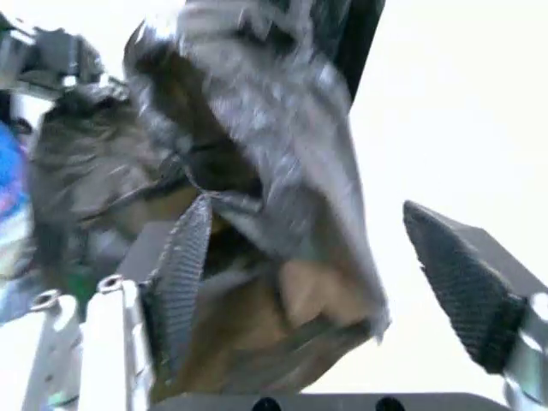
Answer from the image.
How far is the point at (x=461, y=16) from where the picture was taken (centimetres)? 41.5cm.
How far is the point at (x=431, y=337) from where the picture was taken (centimetres)? 50.9cm.
How far is the point at (x=396, y=185) from where the picture was taken (centimetres)? 47.6cm.
How far is the point at (x=490, y=139) from where the picture was taken (centimetres)? 43.6cm.
How far is the point at (x=14, y=229) from where the picture was taken (centimetres)? 56.8cm.
How far is the point at (x=417, y=170) from where the picture was taken (centimetres)? 46.6cm.
